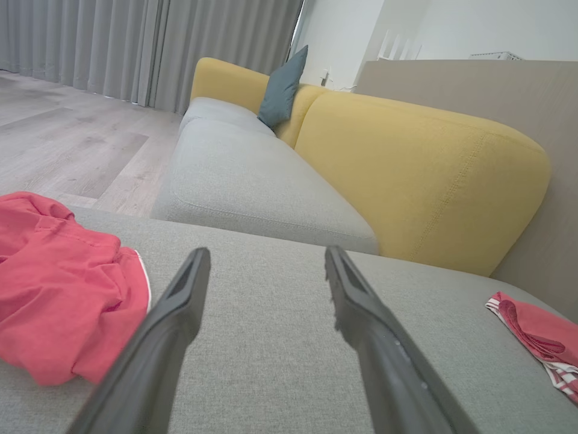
For the log: distance between pixel (146,196) and the teal cushion near (282,87)?
A) 0.66 m
B) 1.08 m
C) 0.41 m
D) 0.25 m
B
Estimate the depth separation of pixel (170,96) relative to the teal cushion near (282,87).
A) 0.69 m
B) 1.50 m
B
Who is nearer to the camera, pixel (511,327) or pixel (146,196)?
A) pixel (511,327)
B) pixel (146,196)
A
Checking: how far is pixel (435,166) from my camera right now?
A) 0.72 m
B) 1.10 m
A
Please verify whether the lens is less than 0.67 m from pixel (150,281).
A) No
B) Yes
B
What is the depth value of pixel (401,44)?
A) 5.89 m
B) 1.79 m
C) 0.99 m
D) 3.25 m
B
